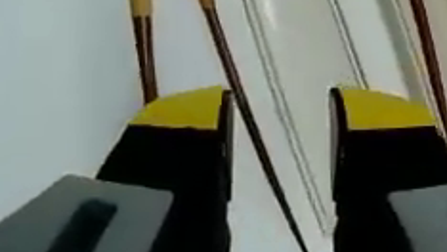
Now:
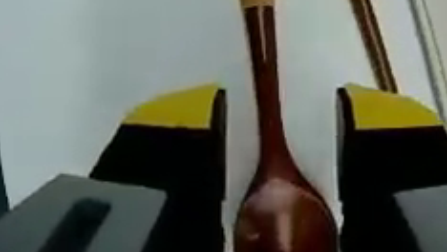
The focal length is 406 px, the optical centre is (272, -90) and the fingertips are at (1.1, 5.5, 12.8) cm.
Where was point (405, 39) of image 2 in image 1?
[247, 52]
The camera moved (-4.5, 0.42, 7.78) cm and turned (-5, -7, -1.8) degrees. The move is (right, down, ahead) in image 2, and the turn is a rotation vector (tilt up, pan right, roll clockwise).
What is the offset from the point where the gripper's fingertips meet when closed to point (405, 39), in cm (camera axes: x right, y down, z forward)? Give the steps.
Same point in image 1: (247, 52)
Lens distortion: too large to triangulate
Estimated depth ~ 15.4 cm
Right of the camera ~ 5.5 cm
Down from the camera ~ 5.3 cm
Offset = (right, down, depth) - fingertips = (5.5, 5.3, 15.4) - (1.1, 5.5, 12.8) = (4.4, -0.2, 2.6) cm
Between the fingers? no
